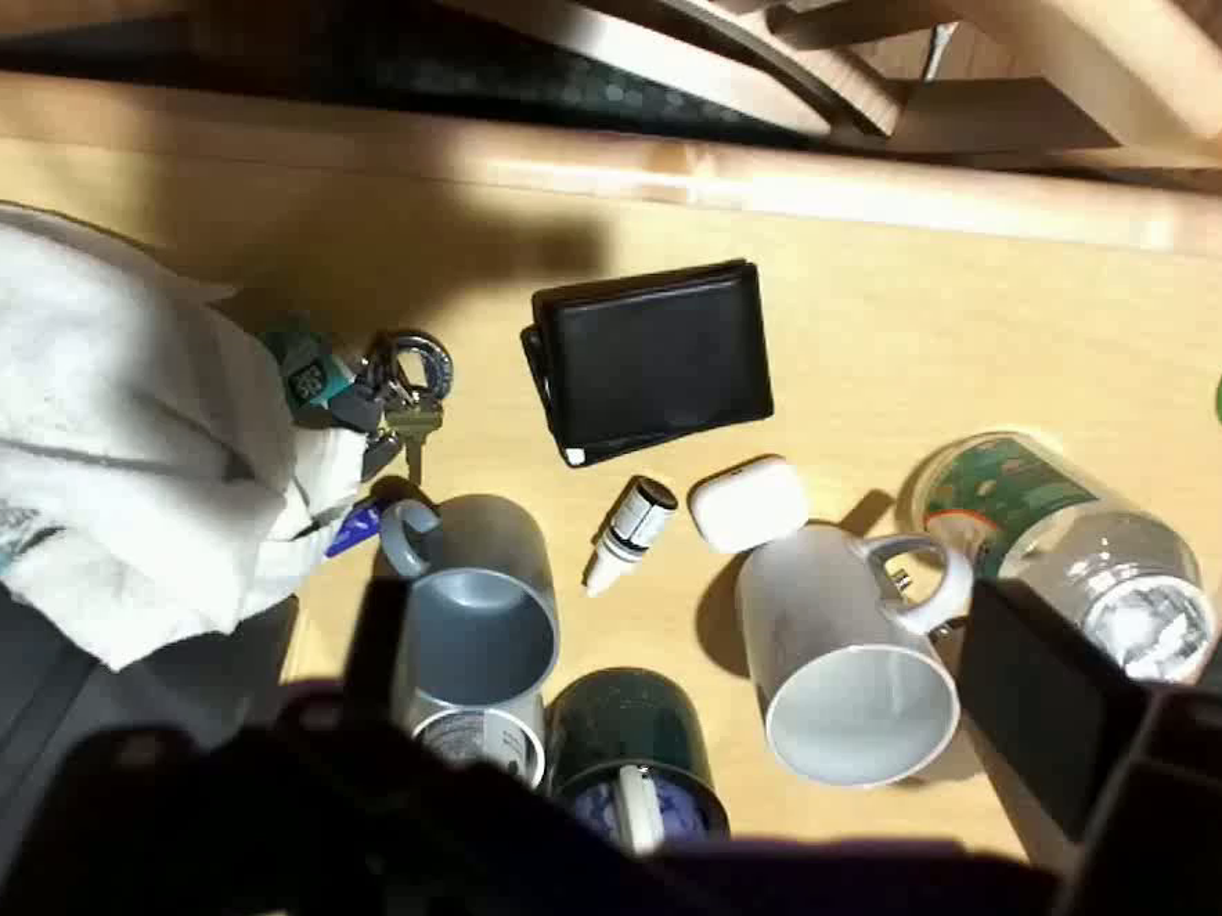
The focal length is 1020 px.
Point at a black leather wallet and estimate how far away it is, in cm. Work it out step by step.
Location: (644, 343)
Edges: (634, 277), (660, 443)
Size in the image = sqrt((660 - 634)^2 + (443 - 277)^2) = 168 px
True size ≈ 8.6 cm
Distance = focal length * true size / size in the image = 1020 * 8.6 / 168 = 52.2 cm
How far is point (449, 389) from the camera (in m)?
0.538
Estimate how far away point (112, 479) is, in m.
0.421
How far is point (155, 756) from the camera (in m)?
0.106
